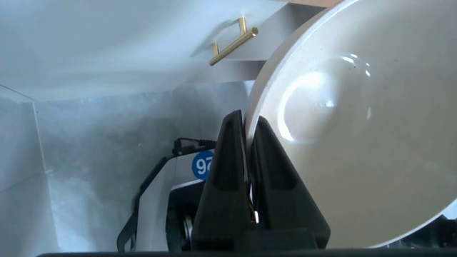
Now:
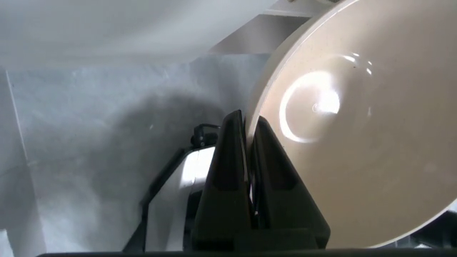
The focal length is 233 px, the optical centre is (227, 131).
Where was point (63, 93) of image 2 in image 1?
[74, 116]
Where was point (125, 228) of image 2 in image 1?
[120, 225]
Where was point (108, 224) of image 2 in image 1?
[106, 221]
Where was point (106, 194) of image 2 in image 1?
[105, 196]
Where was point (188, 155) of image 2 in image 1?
[167, 161]
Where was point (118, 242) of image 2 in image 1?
[114, 236]
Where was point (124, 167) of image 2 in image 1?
[120, 174]
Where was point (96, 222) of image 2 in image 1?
[97, 219]
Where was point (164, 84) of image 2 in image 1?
[152, 108]
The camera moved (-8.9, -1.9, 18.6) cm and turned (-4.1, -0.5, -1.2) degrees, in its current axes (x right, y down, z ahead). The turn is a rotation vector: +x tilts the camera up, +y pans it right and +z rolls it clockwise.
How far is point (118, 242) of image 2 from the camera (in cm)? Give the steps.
Same point in image 1: (114, 236)
Lens distortion: small
Corrected for the turn = (114, 236) rotated by (4.1, 0.5, 1.2) degrees = (118, 214)
Shift in y = 214 - 242 = -28 px
Pixels from centre = 214 - 131 = 83 px
Depth = (focal length * move down - pixels from centre * move ahead) / shift = (233 * (-1.9) - 83 * 18.6) / (-28) = (-442.7 - 1543.8) / (-28) = -1986.5 / (-28) = 70.9 cm
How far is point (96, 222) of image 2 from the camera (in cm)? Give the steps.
Same point in image 1: (97, 219)
Lens distortion: small
Corrected for the turn = (97, 219) rotated by (4.1, 0.5, 1.2) degrees = (101, 197)
Shift in y = 197 - 222 = -25 px
Pixels from centre = 197 - 131 = 66 px
Depth = (focal length * move down - pixels from centre * move ahead) / shift = (233 * (-1.9) - 66 * 18.6) / (-25) = (-442.7 - 1227.6) / (-25) = -1670.3 / (-25) = 66.8 cm
